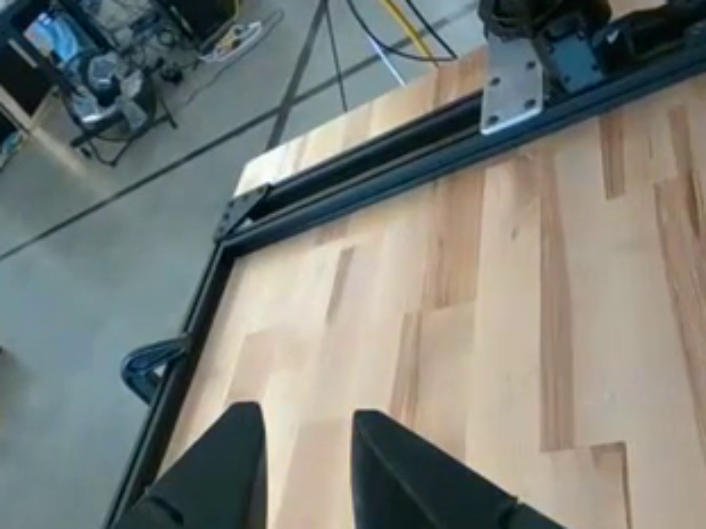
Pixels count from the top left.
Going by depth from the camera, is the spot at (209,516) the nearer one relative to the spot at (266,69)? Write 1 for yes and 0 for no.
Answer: 1
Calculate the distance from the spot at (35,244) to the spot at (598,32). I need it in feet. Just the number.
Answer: 13.7
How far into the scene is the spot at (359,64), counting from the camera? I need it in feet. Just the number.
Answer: 10.6
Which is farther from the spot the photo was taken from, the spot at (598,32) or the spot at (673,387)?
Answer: spot at (598,32)
